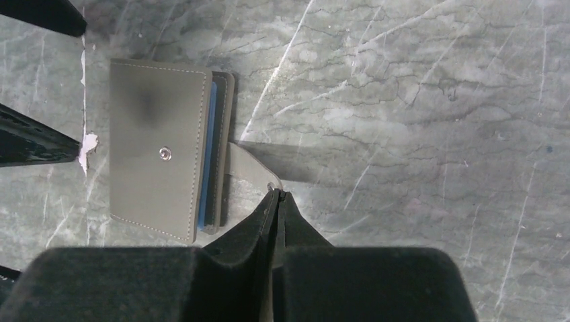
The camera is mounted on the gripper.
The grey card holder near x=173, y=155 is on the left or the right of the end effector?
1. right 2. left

2.

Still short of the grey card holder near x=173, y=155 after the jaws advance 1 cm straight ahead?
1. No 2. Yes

2.

